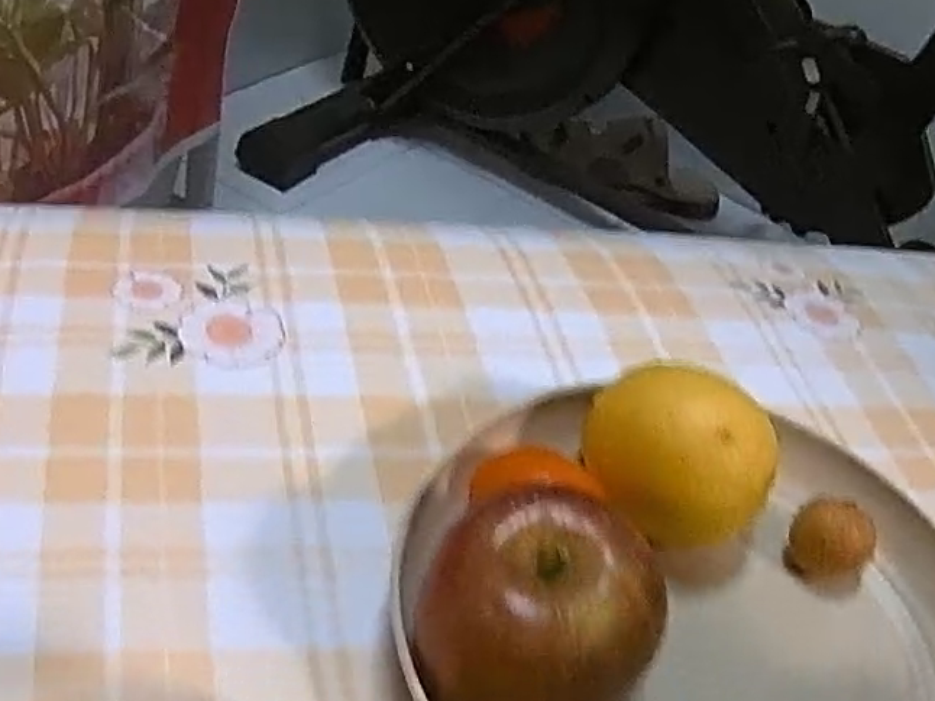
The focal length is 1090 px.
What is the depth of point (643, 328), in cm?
43.9
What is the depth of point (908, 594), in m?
0.342
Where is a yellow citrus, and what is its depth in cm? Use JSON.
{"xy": [680, 456], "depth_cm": 30.6}
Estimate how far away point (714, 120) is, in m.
1.246
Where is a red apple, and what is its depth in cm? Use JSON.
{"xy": [540, 616], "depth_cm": 24.9}
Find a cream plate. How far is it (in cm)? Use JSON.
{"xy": [851, 695], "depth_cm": 31.5}
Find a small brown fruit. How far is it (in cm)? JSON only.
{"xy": [832, 539], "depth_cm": 33.4}
